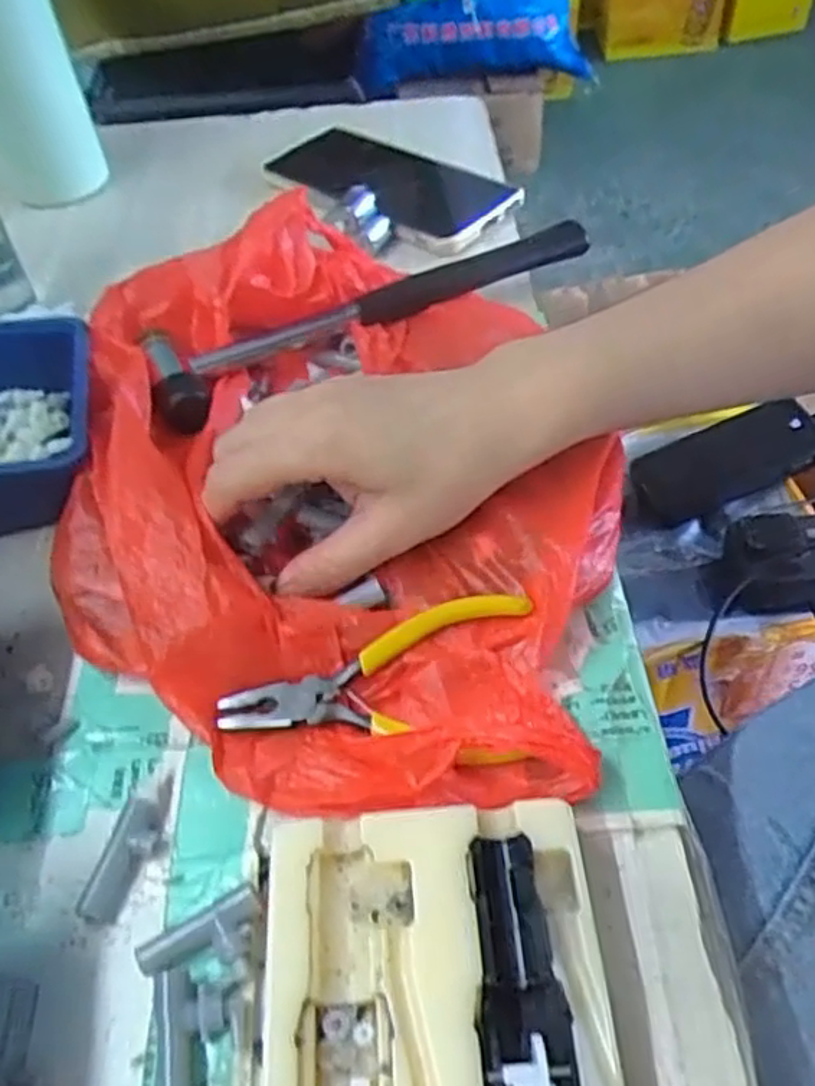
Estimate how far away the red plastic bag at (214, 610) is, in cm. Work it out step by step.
Endpoints: (301, 190), (301, 817)
Real size ≈ 25.2 cm
Size in pixels = 817 - 190 = 627 px
Focal length ≈ 850 px
Distance = focal length × real size / size in pixels = 850 × 25.2 / 627 = 34.2 cm
